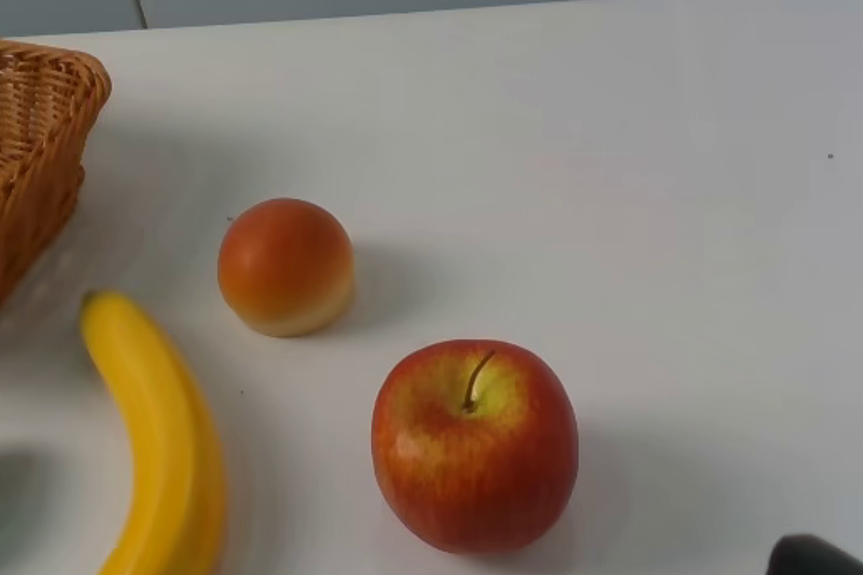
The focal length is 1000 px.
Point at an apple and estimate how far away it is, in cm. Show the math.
Pixel: (475, 447)
Endpoints: (474, 340), (474, 554)
Span in pixels = 554 - 340 = 214 px
Real span: about 7.8 cm
Distance = focal length * real span / span in pixels = 1000 * 7.8 / 214 = 36.4 cm
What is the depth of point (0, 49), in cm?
55.7
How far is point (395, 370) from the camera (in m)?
0.39
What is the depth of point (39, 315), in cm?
51.5
